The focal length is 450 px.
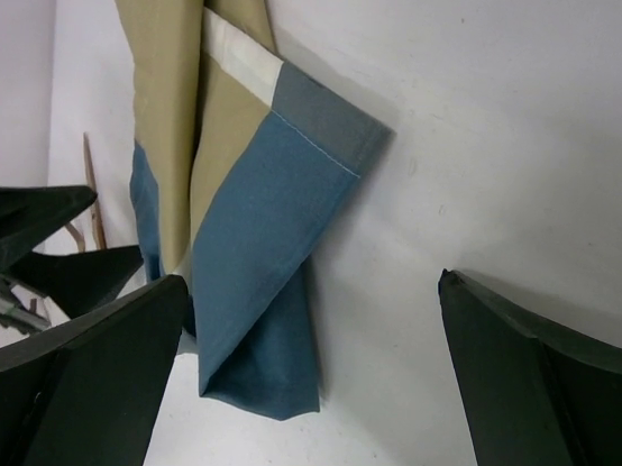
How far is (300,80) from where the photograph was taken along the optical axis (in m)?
0.188

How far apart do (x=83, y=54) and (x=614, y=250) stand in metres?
0.530

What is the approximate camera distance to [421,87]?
0.494 feet

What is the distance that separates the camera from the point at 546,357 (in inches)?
3.06

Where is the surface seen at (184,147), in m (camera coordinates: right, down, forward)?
(-0.069, -0.047, 0.245)

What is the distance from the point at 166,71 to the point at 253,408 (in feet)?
0.587

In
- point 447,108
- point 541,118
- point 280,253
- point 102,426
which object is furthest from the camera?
point 280,253

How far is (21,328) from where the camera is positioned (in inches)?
11.97

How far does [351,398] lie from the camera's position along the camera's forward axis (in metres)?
0.187

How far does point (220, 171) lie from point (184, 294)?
3.39 inches

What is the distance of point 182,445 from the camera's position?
0.340m

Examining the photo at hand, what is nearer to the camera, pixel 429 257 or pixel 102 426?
pixel 102 426

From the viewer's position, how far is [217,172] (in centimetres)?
22.3

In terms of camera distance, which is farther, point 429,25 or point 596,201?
point 429,25

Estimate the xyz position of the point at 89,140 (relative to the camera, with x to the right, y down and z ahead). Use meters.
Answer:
(-0.239, -0.099, 0.482)

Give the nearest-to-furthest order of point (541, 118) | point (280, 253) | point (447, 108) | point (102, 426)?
point (102, 426)
point (541, 118)
point (447, 108)
point (280, 253)

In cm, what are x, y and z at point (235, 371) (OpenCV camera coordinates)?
(-3.4, 6.2, 20.0)

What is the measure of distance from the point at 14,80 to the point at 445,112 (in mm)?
642

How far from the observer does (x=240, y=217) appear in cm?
20.2

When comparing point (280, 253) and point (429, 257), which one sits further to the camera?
point (280, 253)

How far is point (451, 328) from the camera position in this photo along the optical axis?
0.136 meters

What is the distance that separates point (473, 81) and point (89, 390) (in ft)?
0.434

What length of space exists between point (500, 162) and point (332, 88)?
82 mm
